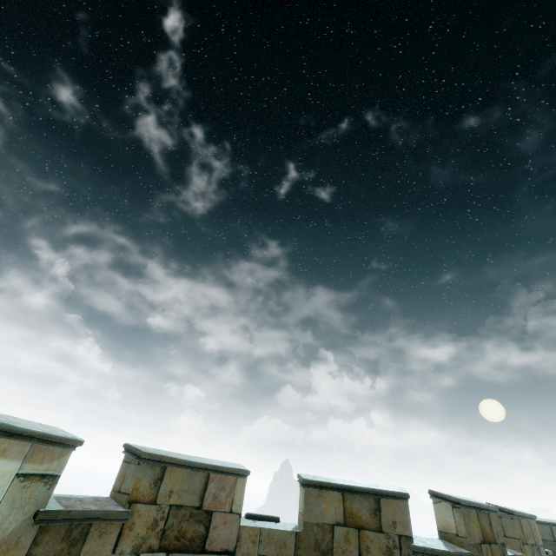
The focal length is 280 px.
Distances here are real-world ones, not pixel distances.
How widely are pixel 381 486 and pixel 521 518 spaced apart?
219 inches

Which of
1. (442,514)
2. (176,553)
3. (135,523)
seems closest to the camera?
(135,523)

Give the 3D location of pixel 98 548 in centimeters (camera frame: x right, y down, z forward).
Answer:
(-261, 394, 405)

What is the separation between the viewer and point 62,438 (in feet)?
12.2

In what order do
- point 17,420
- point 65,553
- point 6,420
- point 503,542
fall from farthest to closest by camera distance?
1. point 503,542
2. point 65,553
3. point 17,420
4. point 6,420

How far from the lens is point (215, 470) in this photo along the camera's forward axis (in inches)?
223

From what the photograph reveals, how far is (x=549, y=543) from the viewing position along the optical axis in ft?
43.4

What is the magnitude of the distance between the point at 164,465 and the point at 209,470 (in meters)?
0.98

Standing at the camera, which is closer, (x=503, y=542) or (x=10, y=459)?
(x=10, y=459)

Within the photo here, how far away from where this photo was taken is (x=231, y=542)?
5.29 m

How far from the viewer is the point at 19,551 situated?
10.7ft

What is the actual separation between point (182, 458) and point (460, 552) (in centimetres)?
560

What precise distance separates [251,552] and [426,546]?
3.35 meters

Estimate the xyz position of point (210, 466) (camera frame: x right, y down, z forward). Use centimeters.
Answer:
(-136, 379, 560)

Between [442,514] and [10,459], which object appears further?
[442,514]

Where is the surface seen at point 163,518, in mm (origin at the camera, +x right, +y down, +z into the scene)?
(-1987, 4179, 4836)

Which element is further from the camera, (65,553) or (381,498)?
(381,498)

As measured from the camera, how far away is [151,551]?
4562 mm

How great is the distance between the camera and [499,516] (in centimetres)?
794

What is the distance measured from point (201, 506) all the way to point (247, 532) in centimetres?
109

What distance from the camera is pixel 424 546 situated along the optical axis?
5320 mm

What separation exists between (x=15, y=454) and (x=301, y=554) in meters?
5.41

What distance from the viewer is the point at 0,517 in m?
3.09
